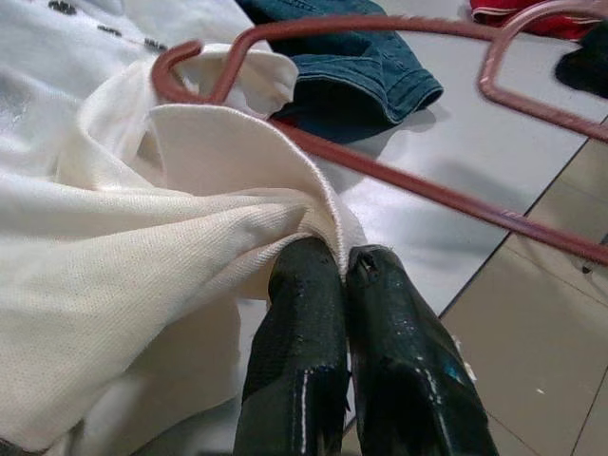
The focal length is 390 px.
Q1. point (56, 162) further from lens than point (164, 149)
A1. yes

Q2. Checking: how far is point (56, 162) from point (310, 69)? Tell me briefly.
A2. The distance separating point (56, 162) and point (310, 69) is roughly 7.2in.

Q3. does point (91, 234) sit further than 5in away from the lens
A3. no

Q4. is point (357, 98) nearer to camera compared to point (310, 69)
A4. no

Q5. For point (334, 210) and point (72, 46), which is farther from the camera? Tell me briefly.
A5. As for point (334, 210) and point (72, 46), the farther away is point (72, 46).

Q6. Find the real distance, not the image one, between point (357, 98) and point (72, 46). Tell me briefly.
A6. Between point (357, 98) and point (72, 46), the distance is 8.3in.

